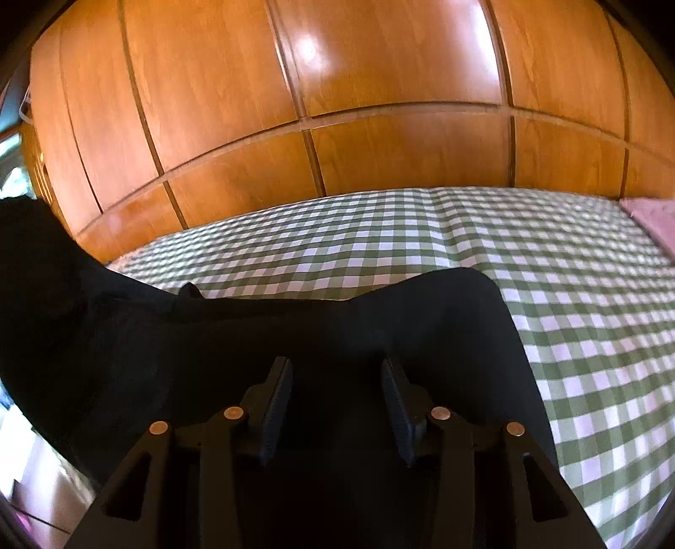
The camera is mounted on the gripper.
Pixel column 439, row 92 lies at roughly 33.8 centimeters from the camera.
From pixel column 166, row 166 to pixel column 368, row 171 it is 49.4 centimeters.
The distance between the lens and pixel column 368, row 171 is 46.2 centimeters.
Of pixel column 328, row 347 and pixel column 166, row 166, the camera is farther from pixel column 166, row 166.
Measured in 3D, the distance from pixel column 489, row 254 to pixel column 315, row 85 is 41.1 centimeters.
